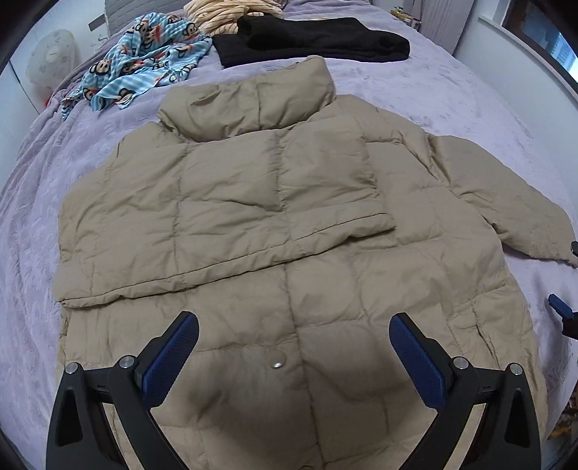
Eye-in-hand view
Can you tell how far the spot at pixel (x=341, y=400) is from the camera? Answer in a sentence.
The spot at pixel (x=341, y=400) sits 12.8 cm from the camera.
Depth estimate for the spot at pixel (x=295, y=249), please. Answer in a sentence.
The camera sees the spot at pixel (x=295, y=249) at a depth of 18.4 cm.
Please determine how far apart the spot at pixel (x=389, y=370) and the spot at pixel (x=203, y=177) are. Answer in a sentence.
A straight line from the spot at pixel (x=389, y=370) to the spot at pixel (x=203, y=177) would be 22.8 cm long.
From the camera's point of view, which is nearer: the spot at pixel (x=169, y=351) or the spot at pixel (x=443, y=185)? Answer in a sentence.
In this photo, of the spot at pixel (x=169, y=351) and the spot at pixel (x=443, y=185), the one closer to the camera is the spot at pixel (x=169, y=351).
